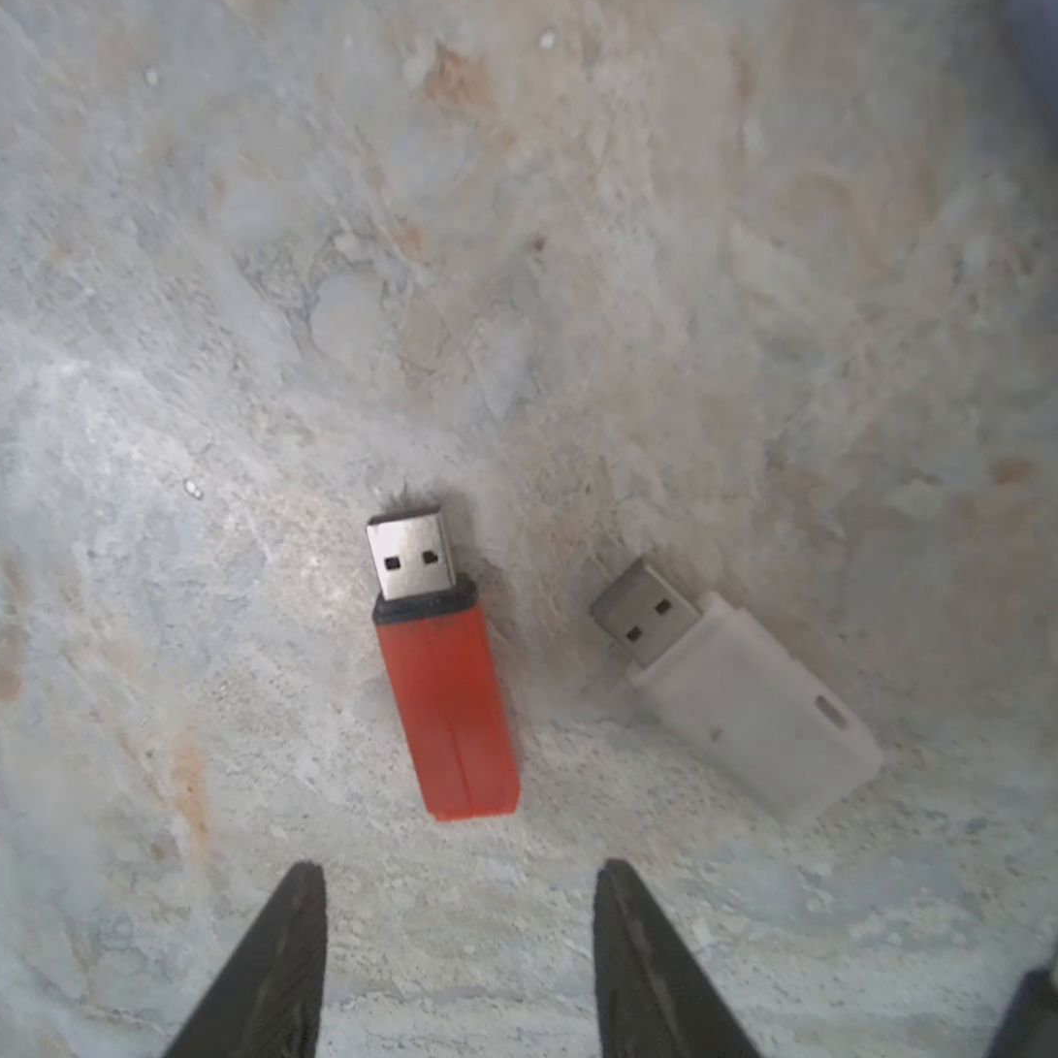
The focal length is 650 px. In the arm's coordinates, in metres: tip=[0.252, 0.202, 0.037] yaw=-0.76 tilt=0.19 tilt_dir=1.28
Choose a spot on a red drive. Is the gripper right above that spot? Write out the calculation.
Red drive: pixel (445, 696)
Going straight down, the gripper lands at: (473, 785)
Error right in the picture ~ -0.005 m
Error up in the picture ~ 0.017 m
Picture right, in the arm's axes = (cos(yaw), sin(yaw)) = (cos(-0.76), sin(-0.76)) = (0.725, -0.689)
Picture up, in the arm's axes = (-sin(yaw), cos(yaw)) = (0.689, 0.725)
Move = error right * picture right + error up * picture up = -0.005 * (0.725, -0.689) + 0.017 * (0.689, 0.725) = (0.008, 0.016) m
Goal = tip + move = (0.252, 0.202) + (0.008, 0.016) = (0.260, 0.218) m
Length of the move = sqrt(0.008**2 + 0.016**2) = 0.018 m
Lined up (within 0.02 m)? 0.018 < 0.02, so yes
